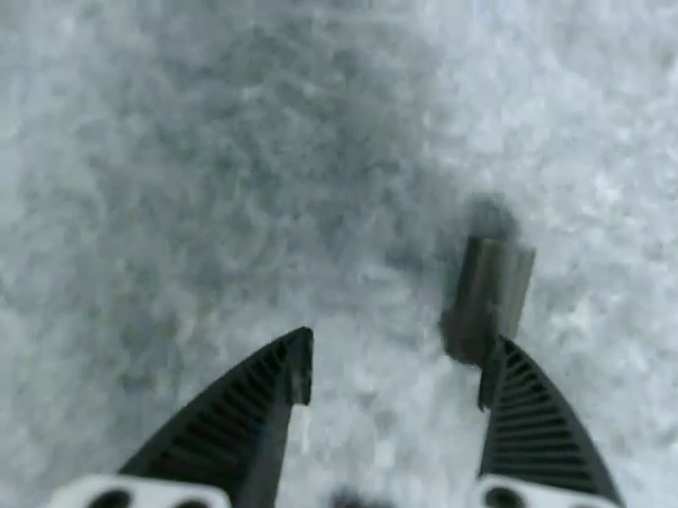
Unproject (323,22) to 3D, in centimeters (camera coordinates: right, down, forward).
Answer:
(-0.8, -6.6, 13.7)

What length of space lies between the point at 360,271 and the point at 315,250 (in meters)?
0.015

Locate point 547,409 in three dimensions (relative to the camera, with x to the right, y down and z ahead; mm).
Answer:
(39, 31, 95)

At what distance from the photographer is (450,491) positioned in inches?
5.57

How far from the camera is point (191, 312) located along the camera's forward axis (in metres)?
0.139

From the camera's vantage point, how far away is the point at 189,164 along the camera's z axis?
13.8cm

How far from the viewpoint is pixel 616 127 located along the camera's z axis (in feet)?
0.455

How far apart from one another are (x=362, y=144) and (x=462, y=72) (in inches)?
1.39

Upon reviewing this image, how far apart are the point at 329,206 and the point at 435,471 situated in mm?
84

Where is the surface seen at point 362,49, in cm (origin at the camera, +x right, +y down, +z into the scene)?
(0.3, -5.9, 13.7)

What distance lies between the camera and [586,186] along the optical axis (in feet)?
0.456

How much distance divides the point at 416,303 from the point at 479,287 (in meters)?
0.019

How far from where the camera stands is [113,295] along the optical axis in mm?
139

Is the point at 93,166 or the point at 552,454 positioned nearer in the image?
the point at 552,454

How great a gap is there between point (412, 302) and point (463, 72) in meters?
0.068

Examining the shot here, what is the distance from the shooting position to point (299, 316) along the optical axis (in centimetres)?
13.9

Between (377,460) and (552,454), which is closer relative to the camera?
(552,454)

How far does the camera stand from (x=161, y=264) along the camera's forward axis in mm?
139

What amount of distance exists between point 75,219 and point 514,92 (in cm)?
13.1

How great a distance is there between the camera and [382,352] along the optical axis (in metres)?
0.140
